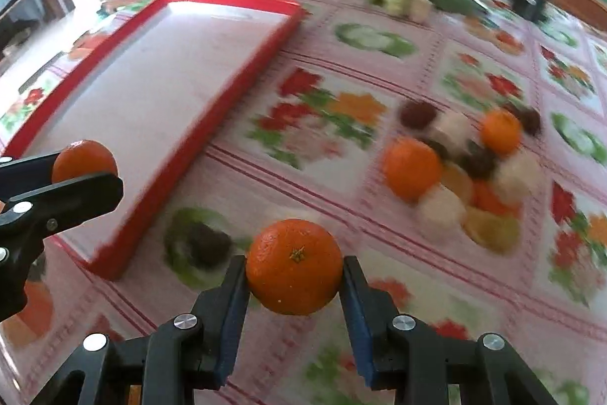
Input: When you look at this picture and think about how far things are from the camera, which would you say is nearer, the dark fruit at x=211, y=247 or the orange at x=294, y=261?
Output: the orange
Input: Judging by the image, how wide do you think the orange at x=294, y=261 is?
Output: 1.3 inches
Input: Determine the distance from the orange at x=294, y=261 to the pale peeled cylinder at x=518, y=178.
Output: 6.0 inches
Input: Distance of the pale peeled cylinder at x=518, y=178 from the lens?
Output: 6.0 inches
